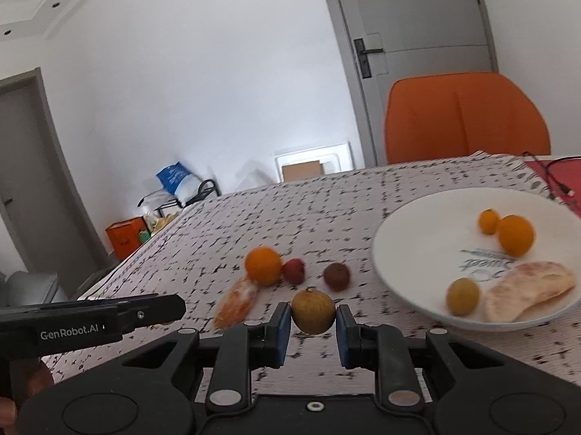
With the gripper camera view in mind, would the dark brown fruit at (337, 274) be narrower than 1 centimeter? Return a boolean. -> false
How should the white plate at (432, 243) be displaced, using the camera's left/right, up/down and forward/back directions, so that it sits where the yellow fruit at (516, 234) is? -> right by 6.3 centimeters, up by 0.9 centimeters and back by 5.9 centimeters
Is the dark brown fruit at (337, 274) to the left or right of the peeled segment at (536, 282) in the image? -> left
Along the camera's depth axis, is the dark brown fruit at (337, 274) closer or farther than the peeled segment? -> farther
